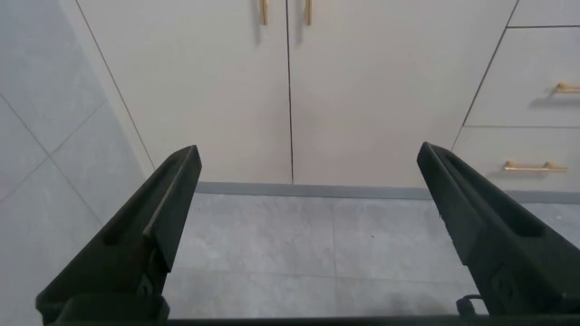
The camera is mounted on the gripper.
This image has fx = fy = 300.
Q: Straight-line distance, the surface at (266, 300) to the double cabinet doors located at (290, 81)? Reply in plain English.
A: Roughly 21.1 in.
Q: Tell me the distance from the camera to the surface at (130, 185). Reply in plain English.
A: The camera is 31.8 in from the surface at (130, 185).
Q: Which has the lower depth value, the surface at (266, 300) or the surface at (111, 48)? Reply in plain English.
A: Closer: the surface at (111, 48)
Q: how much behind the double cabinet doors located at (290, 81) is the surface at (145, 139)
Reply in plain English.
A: 5.5 in behind.
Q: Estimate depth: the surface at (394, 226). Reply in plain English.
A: Looks like 35.1 in.
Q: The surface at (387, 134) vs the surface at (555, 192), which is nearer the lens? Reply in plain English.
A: It's the surface at (387, 134).
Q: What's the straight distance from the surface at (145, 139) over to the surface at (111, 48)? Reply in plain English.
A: It's about 9.6 in.
